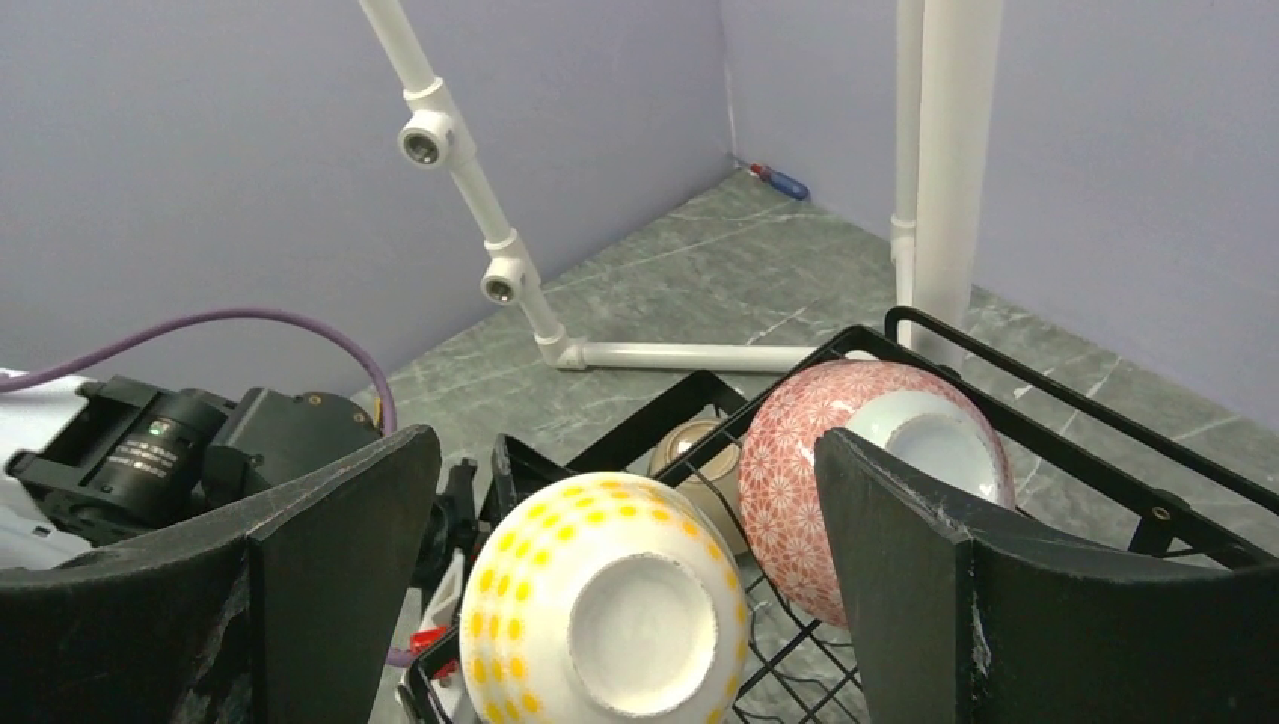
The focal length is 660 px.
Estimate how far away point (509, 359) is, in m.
0.764
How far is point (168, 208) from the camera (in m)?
0.607
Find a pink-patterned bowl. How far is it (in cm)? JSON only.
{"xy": [895, 403], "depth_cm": 24.3}
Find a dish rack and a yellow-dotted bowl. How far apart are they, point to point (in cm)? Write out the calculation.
Dish rack: at (801, 679), depth: about 44.0 cm
Yellow-dotted bowl: at (601, 640), depth: about 21.6 cm
Gap in the image plane: about 17.1 cm
Depth gap = 44.0 - 21.6 = 22.4 cm
Total distance = sqrt(gap in the image plane^2 + depth gap^2) = sqrt(17.1^2 + 22.4^2) = 28.2 cm
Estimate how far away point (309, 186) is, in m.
0.664
